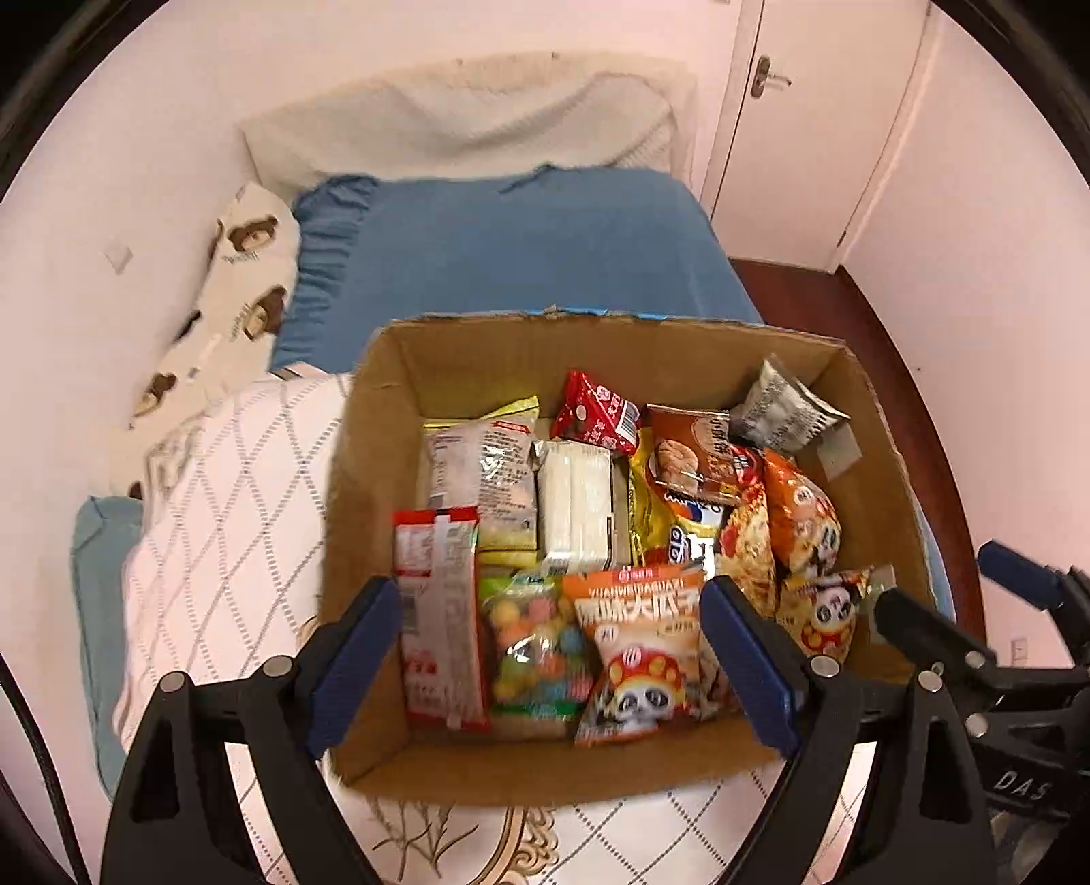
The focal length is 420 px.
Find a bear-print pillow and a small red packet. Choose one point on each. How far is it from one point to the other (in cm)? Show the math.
Bear-print pillow: pixel (238, 292), depth ≈ 81.0 cm
Small red packet: pixel (596, 412), depth ≈ 27.7 cm
Difference in the image plane ≈ 93.7 cm
Depth difference = 81.0 - 27.7 = 53.3 cm
Total distance = √(difference in the image plane² + depth difference²) = √(93.7² + 53.3²) = 107.8 cm
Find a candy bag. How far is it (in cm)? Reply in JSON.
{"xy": [537, 640], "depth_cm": 22.6}
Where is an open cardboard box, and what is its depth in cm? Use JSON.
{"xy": [382, 408], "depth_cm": 23.8}
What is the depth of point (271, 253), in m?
0.863
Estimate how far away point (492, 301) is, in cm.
87.7
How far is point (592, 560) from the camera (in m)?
0.249
